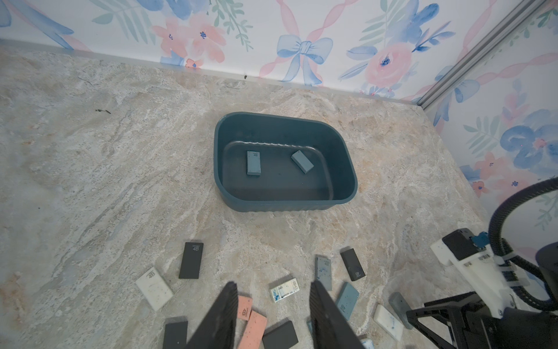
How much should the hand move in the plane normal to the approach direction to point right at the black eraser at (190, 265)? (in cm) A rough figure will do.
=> You'd move 12 cm to the left and 13 cm down.
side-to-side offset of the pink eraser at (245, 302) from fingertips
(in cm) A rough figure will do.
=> Just about 4 cm to the left.
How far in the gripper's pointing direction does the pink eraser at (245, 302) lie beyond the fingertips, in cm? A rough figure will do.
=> Roughly 10 cm.
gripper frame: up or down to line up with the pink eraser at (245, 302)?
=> In the gripper's own frame, pointing straight at the pink eraser at (245, 302) requires the gripper to move down.
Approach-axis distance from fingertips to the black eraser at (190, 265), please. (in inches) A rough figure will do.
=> Looks like 5 in.
